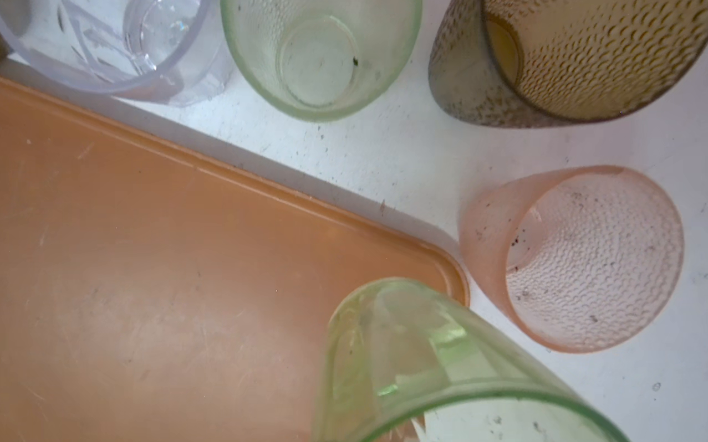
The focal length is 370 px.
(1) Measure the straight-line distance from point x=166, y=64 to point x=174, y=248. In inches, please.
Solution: Roughly 4.7 in
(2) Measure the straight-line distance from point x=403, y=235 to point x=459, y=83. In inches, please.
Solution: Roughly 3.3 in
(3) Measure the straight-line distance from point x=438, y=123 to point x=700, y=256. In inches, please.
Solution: Roughly 7.1 in
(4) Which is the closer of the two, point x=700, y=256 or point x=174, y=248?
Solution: Point x=174, y=248
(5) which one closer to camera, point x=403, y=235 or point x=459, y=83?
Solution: Point x=459, y=83
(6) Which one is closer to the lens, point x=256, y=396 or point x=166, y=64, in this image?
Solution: Point x=166, y=64
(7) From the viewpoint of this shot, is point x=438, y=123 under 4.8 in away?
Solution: No
